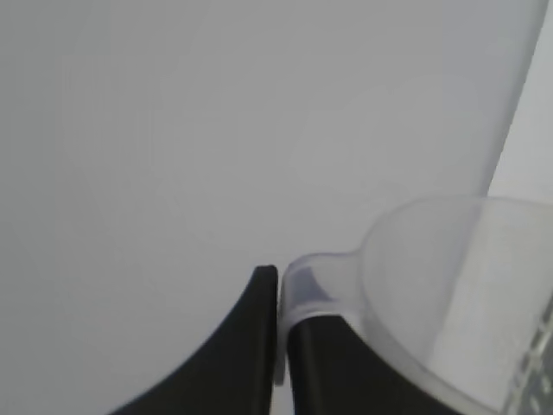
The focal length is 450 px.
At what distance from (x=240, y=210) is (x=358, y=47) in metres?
0.20

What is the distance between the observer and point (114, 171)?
395 millimetres

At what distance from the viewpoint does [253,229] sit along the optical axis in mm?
425

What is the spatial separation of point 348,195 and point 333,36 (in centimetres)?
15.8

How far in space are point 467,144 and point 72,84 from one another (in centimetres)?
40.0

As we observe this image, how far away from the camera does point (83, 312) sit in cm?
39.6

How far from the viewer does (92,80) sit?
38.9cm

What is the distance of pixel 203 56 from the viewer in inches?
16.04

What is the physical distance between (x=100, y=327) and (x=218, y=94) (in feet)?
0.77

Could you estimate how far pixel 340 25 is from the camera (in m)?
0.44

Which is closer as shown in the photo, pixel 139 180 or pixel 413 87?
pixel 139 180

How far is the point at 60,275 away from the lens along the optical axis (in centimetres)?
39.0

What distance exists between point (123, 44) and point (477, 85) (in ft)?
1.21

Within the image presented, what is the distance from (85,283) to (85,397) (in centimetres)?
10.2

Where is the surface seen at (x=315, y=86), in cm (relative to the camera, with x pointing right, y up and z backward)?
(3.3, 10.7, -43.7)

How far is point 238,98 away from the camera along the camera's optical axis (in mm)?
417

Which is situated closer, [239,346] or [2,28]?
[239,346]

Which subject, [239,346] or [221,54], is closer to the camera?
[239,346]

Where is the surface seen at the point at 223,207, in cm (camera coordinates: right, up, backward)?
(-5.5, -1.1, -41.8)

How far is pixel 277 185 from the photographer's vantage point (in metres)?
0.43

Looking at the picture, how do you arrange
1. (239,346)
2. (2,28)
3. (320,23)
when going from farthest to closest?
(320,23) → (2,28) → (239,346)

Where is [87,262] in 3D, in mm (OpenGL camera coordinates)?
(-171, -58, -394)

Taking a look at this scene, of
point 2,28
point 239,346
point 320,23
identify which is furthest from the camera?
point 320,23
